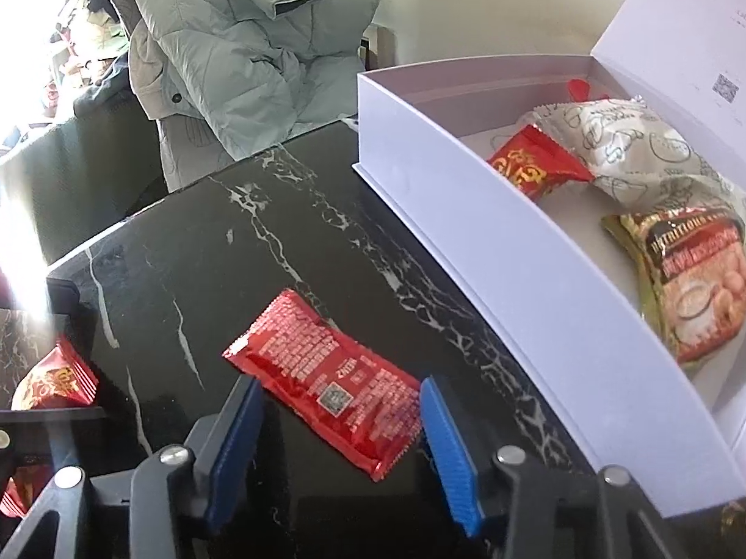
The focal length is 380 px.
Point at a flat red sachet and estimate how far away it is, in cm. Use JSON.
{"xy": [326, 381], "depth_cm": 12.7}
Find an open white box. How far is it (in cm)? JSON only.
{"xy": [527, 266], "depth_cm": 11.2}
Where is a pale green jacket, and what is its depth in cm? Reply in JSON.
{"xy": [247, 16], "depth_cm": 53.0}
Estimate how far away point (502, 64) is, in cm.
18.7
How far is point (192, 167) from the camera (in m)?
0.621
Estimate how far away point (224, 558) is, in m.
0.096
